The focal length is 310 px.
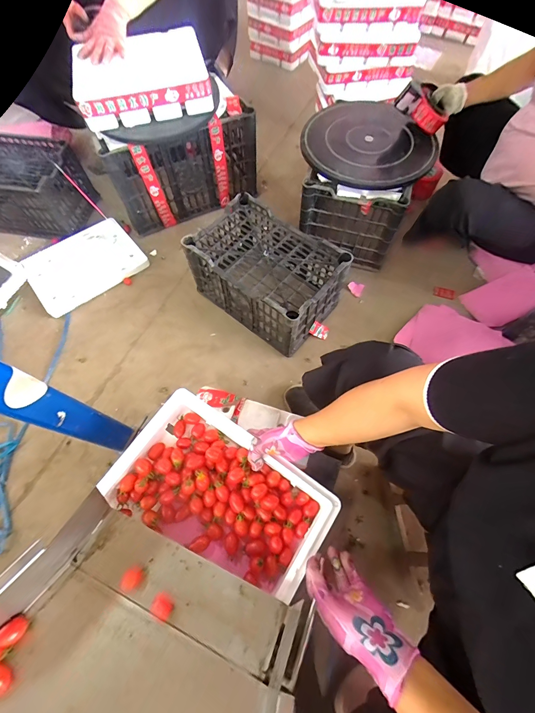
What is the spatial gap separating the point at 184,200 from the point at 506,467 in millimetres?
1141

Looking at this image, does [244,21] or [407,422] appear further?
[244,21]

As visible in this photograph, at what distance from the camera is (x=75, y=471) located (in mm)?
795

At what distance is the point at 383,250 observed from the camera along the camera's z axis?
98.2 centimetres

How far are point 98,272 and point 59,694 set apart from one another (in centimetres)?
100.4

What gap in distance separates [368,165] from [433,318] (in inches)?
18.60

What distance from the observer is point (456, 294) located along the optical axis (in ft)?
3.40

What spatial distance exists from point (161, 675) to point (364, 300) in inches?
39.17

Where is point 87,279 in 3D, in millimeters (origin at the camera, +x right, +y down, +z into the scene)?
(-591, -253, 1021)

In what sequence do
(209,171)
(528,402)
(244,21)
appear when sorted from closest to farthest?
(528,402), (209,171), (244,21)

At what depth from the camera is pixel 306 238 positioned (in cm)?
85.3

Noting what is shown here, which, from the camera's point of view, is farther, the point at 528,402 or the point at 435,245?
the point at 435,245

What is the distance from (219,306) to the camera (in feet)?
3.26

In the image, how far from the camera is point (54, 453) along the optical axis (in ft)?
2.66

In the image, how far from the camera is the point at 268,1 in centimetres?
125.1

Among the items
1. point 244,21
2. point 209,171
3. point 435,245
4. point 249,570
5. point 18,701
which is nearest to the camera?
point 18,701

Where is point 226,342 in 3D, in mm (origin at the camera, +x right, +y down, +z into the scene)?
(-124, -42, 949)

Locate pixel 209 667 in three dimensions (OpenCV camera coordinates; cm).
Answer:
(-7.1, 38.1, 38.2)

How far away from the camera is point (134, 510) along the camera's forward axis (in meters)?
0.53

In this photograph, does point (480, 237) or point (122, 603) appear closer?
point (122, 603)

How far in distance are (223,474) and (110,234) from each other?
95.3 centimetres

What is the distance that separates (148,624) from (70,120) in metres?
1.53

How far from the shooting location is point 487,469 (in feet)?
0.95
